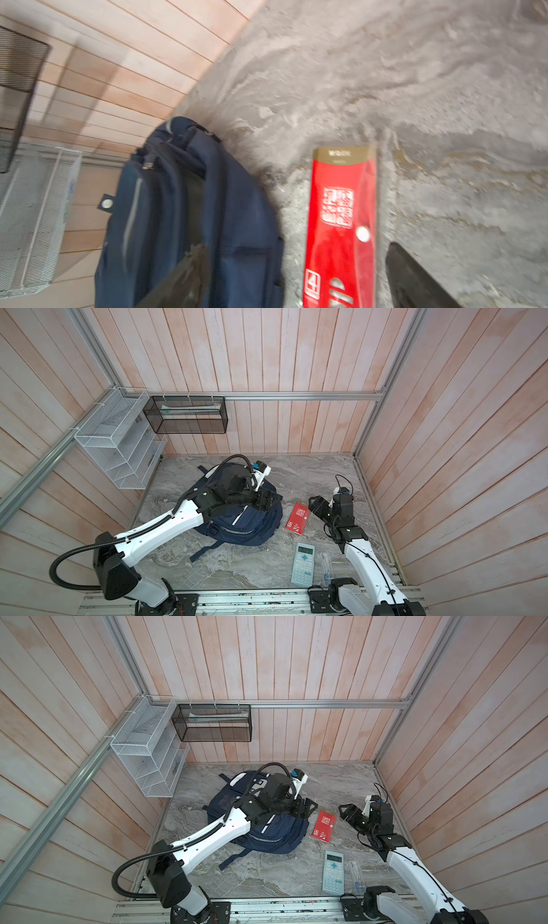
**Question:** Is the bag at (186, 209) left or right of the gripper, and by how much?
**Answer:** 12.3 centimeters to the left

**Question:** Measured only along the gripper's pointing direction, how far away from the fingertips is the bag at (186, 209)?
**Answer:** 12.7 centimeters

